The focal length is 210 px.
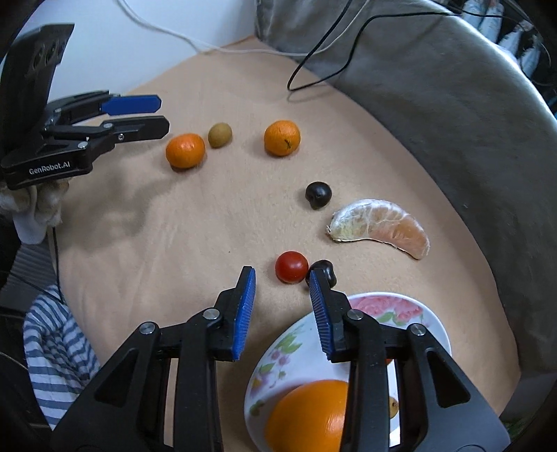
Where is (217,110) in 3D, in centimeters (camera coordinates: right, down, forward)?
(-7.8, -13.7, 23.6)

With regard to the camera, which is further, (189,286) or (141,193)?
(141,193)

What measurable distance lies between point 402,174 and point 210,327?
0.797ft

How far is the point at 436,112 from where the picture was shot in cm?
16.7

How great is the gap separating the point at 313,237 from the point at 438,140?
18.7 cm

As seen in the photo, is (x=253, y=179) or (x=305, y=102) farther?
(x=305, y=102)

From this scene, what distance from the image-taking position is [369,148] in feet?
0.74

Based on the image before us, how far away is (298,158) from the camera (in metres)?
0.21

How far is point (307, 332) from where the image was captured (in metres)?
0.14

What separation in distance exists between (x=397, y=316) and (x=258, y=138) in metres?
0.22

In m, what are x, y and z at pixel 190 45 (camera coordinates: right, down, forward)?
(-0.160, -0.311, 0.263)

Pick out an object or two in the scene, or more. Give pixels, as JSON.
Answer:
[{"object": "bowl", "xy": [434, 333]}]

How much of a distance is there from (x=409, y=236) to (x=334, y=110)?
179mm

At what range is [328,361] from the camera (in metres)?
0.14

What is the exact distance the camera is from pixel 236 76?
0.871 ft

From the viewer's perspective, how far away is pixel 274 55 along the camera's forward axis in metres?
0.30

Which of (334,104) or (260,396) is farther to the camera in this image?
(334,104)

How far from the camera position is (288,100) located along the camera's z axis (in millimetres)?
248
